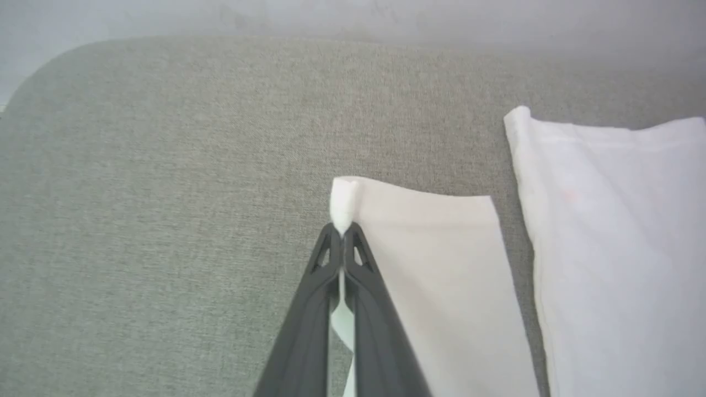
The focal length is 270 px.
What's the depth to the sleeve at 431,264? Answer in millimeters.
Around 155 mm.
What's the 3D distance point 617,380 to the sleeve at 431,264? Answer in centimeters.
Somewhere around 12.0 cm.
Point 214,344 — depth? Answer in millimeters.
Approximately 162 mm.
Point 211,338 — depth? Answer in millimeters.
About 163 mm.
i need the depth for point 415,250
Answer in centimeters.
Somewhere near 15.6 cm.
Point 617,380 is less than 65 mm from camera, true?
no
